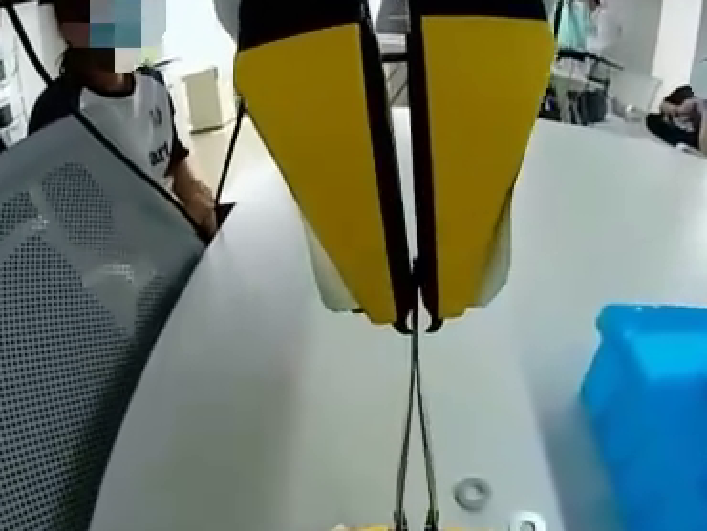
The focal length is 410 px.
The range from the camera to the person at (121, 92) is 64.9 centimetres.
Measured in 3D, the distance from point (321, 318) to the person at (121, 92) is 71.7 centimetres.
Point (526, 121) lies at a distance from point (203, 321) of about 23.5 centimetres.
